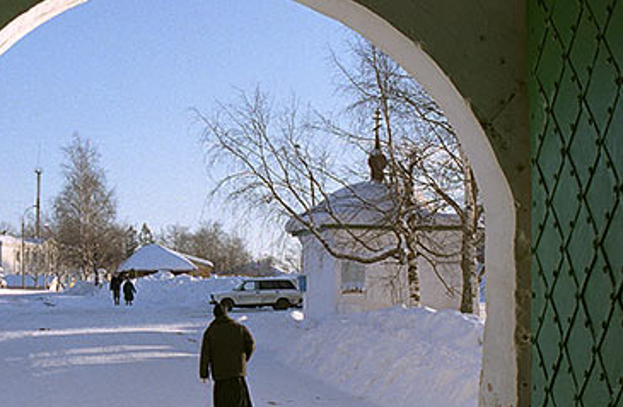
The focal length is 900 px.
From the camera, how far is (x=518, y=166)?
5908 mm

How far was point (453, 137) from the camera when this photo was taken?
699 inches

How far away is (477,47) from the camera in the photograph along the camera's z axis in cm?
596

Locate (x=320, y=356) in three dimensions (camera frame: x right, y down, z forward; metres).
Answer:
(0.15, 2.71, 15.77)

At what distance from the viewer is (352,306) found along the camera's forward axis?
2269 centimetres

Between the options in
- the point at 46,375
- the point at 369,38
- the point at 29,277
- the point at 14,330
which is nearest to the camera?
the point at 369,38

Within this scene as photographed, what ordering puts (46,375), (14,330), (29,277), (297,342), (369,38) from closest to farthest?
1. (369,38)
2. (46,375)
3. (297,342)
4. (14,330)
5. (29,277)

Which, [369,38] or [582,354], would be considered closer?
[582,354]

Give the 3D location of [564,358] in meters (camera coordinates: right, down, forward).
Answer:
(1.51, 0.92, 5.33)

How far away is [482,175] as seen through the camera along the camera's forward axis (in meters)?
6.20

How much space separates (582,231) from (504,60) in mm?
1381

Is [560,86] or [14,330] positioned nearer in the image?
[560,86]

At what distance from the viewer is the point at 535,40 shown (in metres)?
5.88

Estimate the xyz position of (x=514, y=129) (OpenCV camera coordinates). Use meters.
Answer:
(1.33, -0.48, 5.94)

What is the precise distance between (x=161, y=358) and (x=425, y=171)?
642cm

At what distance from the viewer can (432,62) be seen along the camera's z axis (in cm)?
590

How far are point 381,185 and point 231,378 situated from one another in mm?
10907

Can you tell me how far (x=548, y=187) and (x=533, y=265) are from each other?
53 centimetres

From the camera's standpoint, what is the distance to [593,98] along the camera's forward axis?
16.9 feet

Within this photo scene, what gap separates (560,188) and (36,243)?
60676 mm

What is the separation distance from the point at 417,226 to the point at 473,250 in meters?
1.27

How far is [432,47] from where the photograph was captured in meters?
5.89
